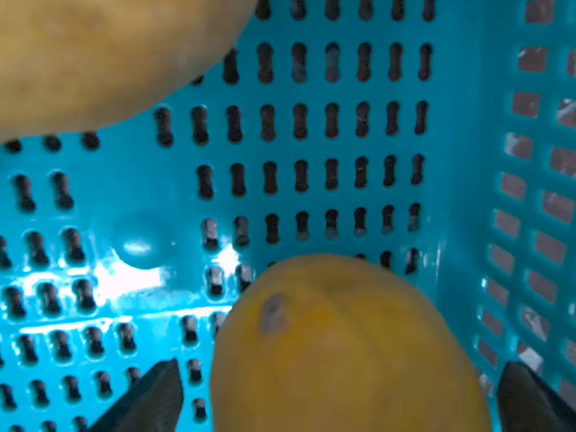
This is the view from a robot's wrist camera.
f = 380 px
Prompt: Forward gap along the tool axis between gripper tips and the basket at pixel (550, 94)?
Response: 2.6 centimetres

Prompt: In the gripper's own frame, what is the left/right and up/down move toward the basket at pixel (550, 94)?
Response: right by 5.0 centimetres and up by 6.1 centimetres

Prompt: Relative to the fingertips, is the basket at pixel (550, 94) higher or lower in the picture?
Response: higher

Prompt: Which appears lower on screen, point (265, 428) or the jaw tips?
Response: point (265, 428)

